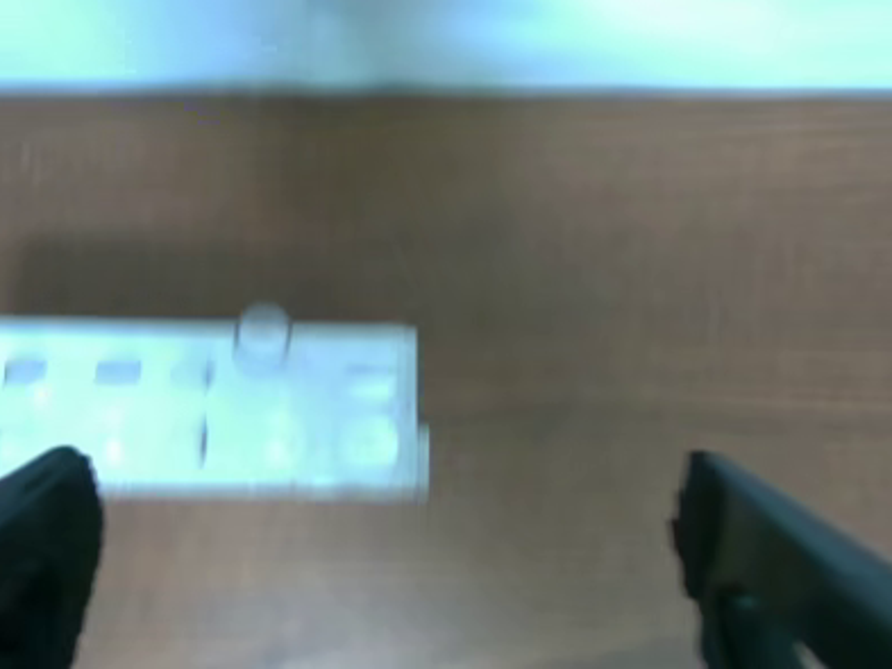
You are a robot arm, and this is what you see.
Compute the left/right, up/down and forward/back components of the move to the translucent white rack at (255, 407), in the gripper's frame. left: 0.045 m, then down: 0.083 m, then forward: 0.121 m
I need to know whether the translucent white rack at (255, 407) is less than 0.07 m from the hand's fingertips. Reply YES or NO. NO
